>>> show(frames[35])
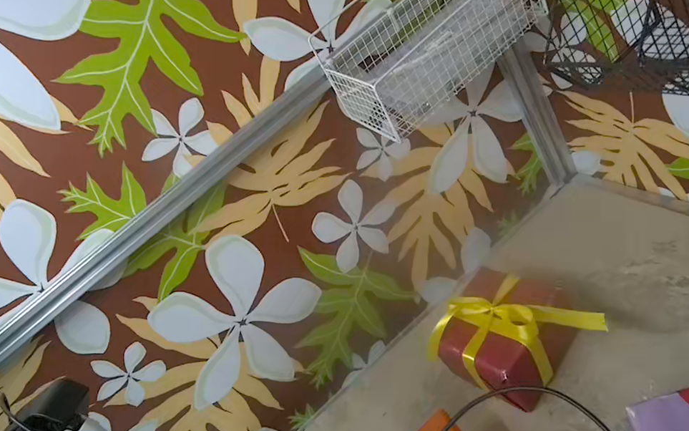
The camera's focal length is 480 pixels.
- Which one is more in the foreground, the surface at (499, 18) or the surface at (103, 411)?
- the surface at (499, 18)
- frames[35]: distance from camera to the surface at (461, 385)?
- 67.9 cm
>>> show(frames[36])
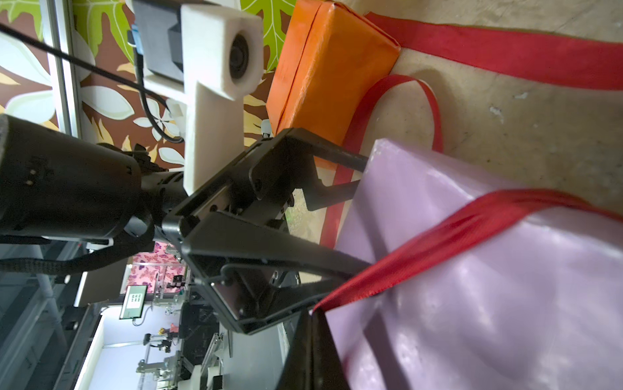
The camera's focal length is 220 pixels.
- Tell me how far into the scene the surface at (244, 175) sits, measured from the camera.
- 13.4 cm
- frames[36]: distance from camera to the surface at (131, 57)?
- 45.3 cm
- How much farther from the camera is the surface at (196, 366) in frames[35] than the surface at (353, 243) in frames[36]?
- 64.1 cm
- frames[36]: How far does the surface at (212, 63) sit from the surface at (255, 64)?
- 3.2 cm
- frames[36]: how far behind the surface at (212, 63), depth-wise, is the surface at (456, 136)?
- 5.8 cm
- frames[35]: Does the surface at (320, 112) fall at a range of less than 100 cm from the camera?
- yes
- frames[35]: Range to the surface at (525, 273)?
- 76.2 cm
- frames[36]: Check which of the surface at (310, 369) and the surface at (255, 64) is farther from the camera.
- the surface at (255, 64)
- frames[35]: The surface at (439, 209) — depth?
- 85.2 cm
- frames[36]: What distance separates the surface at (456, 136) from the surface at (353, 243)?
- 10.4 cm
